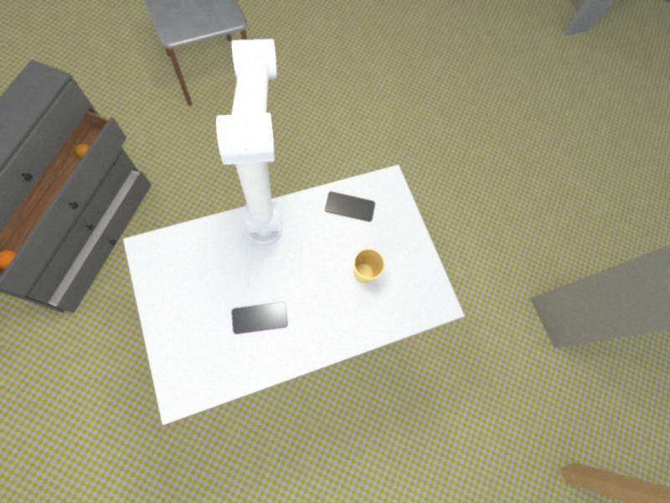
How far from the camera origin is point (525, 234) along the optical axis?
7.839 ft

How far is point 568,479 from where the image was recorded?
6.413ft

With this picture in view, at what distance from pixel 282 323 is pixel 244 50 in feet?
2.32

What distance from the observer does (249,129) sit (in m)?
0.68

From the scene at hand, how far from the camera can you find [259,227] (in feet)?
3.78

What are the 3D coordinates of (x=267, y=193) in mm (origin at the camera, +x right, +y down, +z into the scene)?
(-153, -132, 936)

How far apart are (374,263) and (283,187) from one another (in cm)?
124.1

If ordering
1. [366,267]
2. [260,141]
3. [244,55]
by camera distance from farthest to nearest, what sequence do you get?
1. [366,267]
2. [244,55]
3. [260,141]

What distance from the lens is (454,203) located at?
2.41 meters

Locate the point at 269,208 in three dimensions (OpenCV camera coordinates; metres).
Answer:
(-0.166, -0.109, 1.041)

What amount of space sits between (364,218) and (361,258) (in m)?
0.15

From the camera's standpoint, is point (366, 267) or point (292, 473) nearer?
point (366, 267)

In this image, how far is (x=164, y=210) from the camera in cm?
222.1

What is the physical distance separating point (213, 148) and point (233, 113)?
5.714 ft

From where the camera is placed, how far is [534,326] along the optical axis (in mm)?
2218

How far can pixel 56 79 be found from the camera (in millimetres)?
1491

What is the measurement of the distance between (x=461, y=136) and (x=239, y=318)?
1966 millimetres

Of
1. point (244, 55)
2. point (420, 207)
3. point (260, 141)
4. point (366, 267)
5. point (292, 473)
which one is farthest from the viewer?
point (420, 207)

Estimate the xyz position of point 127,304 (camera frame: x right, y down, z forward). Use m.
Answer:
(-1.031, 0.264, 2.048)

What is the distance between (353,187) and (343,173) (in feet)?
3.51

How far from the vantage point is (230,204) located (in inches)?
89.33

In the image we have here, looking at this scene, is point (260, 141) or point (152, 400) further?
point (152, 400)

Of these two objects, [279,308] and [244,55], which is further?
[279,308]
